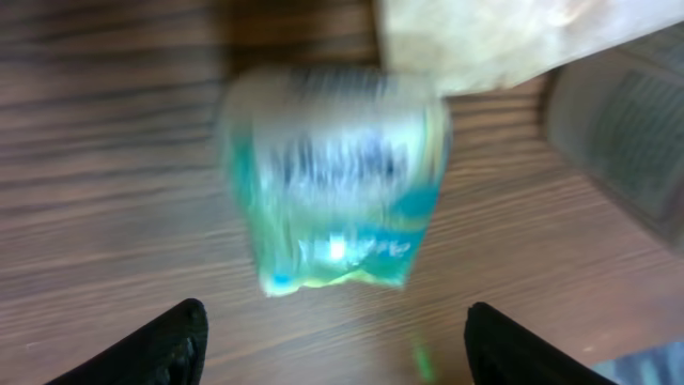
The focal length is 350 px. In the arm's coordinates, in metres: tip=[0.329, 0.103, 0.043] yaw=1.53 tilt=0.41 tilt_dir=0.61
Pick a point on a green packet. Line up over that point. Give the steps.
Green packet: at (336, 133)
Where the gripper would land: (307, 201)
Offset right in the image ≈ 0.005 m
Offset up in the image ≈ 0.045 m
Image right, in the arm's axes = (cos(yaw), sin(yaw)) = (cos(1.53), sin(1.53)) = (0.041, 0.999)
Image up, in the arm's axes = (-sin(yaw), cos(yaw)) = (-0.999, 0.041)
Move = offset right × image right + offset up × image up = 0.005 × (0.041, 0.999) + 0.045 × (-0.999, 0.041) = (-0.045, 0.007) m
Goal = tip + move = (0.329, 0.103) + (-0.045, 0.007) = (0.284, 0.110) m
Distance to move = √((-0.045)² + 0.007²) = 0.046 m
Lined up to begin with (within 0.02 m)? 0.046 ≥ 0.02, so no
